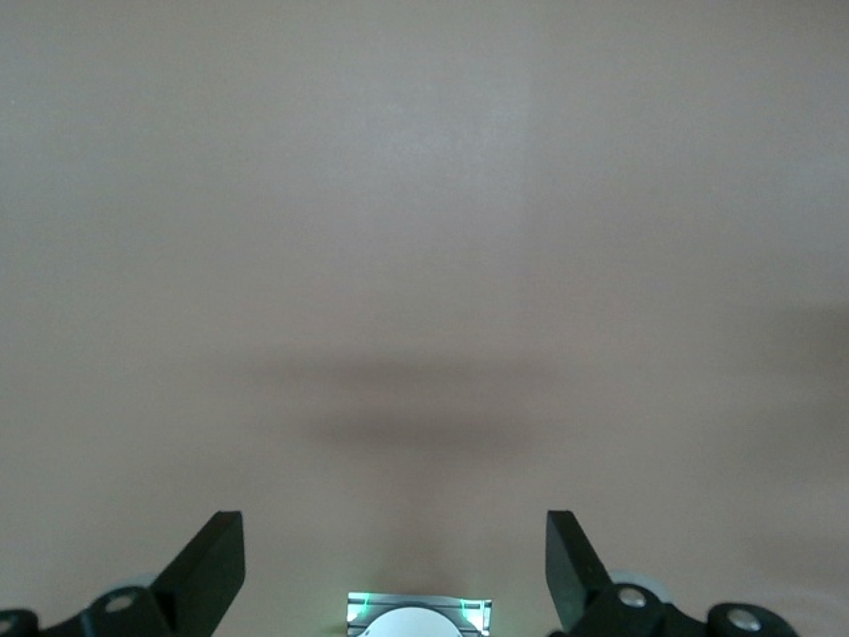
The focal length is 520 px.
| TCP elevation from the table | 457 mm. |
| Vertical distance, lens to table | 608 mm. |
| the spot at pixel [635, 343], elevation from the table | 0 mm. |
